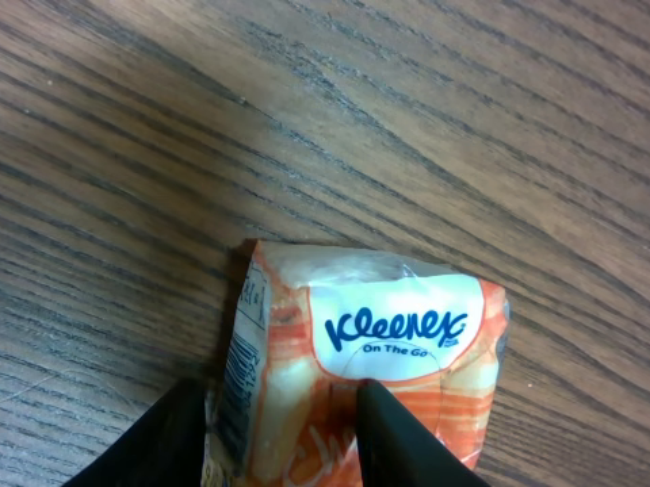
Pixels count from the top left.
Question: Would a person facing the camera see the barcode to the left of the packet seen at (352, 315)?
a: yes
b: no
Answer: b: no

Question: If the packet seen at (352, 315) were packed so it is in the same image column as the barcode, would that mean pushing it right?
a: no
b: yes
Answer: a: no

